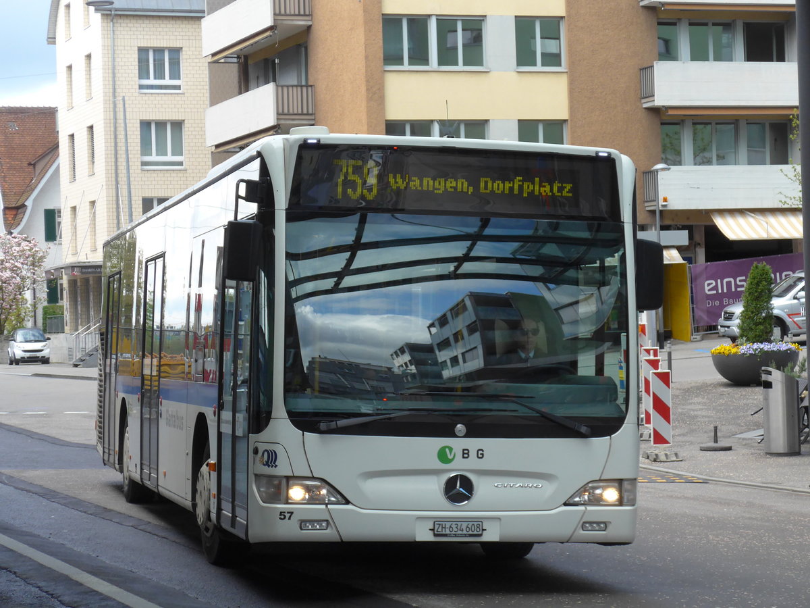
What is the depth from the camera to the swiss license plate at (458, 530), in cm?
1416.0
